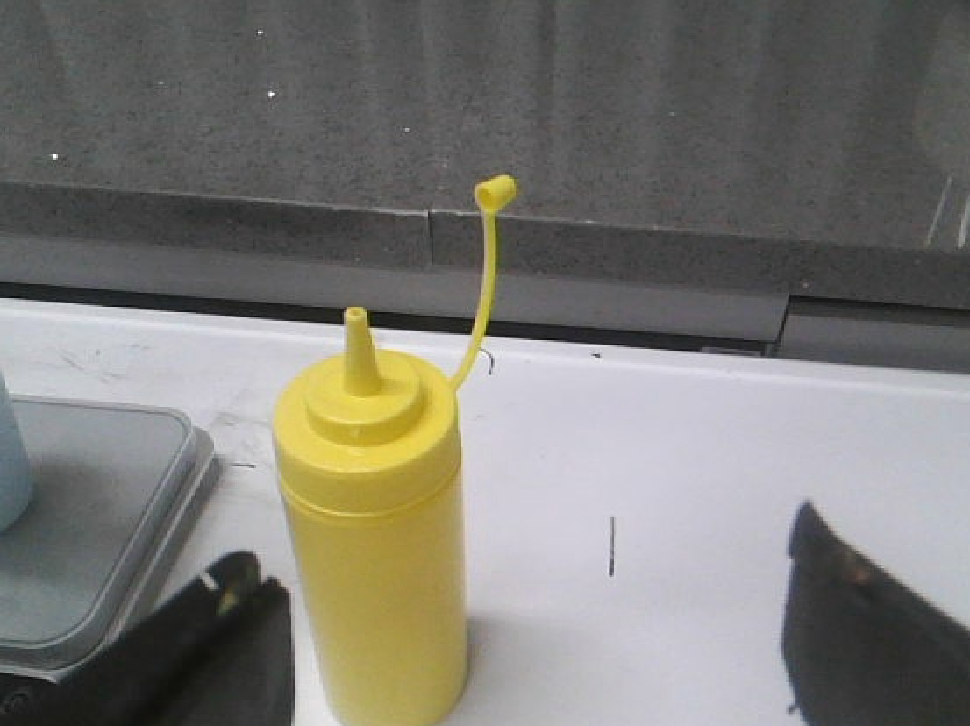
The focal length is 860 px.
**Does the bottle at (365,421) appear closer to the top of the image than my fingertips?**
Yes.

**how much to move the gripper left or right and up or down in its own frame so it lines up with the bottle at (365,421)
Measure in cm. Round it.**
Left 5 centimeters / down 4 centimeters.

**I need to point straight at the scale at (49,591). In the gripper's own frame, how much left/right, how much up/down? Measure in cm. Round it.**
Left 20 centimeters / down 15 centimeters.

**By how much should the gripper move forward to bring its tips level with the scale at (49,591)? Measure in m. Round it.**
0.21 meters.

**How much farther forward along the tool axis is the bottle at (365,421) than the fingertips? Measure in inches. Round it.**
6 inches.

